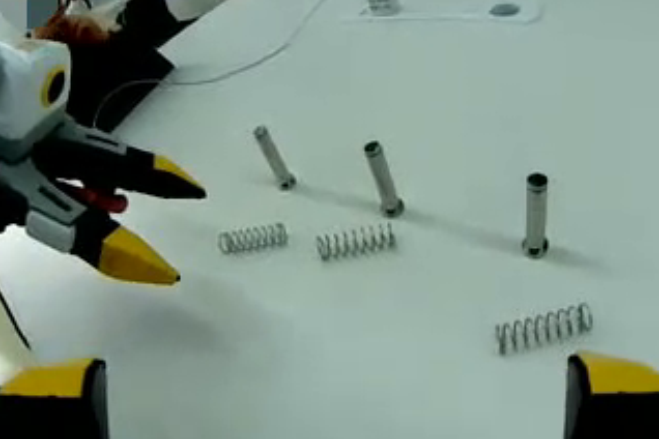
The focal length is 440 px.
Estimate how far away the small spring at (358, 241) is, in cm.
30.1
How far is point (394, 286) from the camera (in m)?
0.258
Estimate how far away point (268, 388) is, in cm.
22.7
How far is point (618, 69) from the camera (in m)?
0.344
